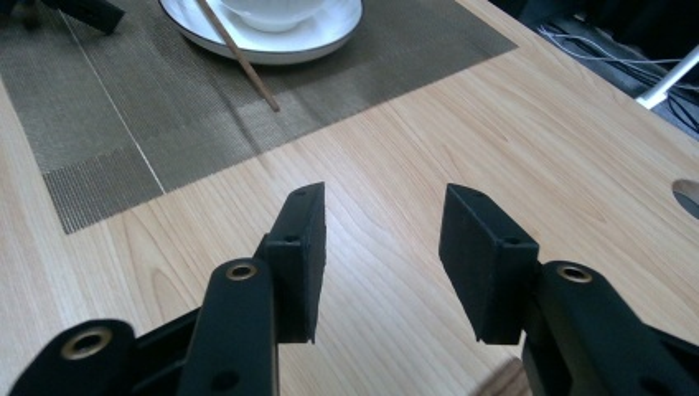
- nearer the camera? the surface at (655, 58) or the surface at (355, 205)
- the surface at (355, 205)
- nearer the camera? the surface at (393, 307) or the chopstick near (239, 56)
- the surface at (393, 307)
- nearer the camera? the surface at (297, 294) or the surface at (450, 139)
- the surface at (297, 294)
- nearer the camera? the surface at (464, 111) or the surface at (221, 291)
- the surface at (221, 291)
